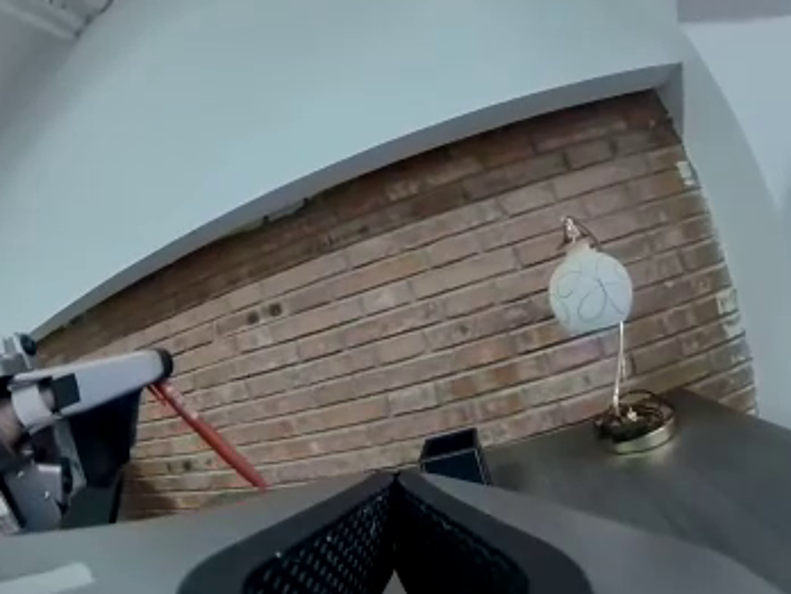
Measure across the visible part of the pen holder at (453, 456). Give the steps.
Physical size: about 9.2 cm
Edges: (419, 456), (483, 456)
Size in pixels = 483 - 419 = 64 px
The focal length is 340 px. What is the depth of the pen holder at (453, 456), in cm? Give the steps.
Distance from the camera = focal length * physical size / size in pixels = 340 * 9.2 / 64 = 48.9 cm
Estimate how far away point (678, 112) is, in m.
0.595
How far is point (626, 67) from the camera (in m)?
0.540
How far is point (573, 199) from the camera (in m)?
0.689
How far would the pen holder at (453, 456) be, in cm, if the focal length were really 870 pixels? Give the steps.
Distance from the camera = focal length * physical size / size in pixels = 870 * 9.2 / 64 = 125.1 cm
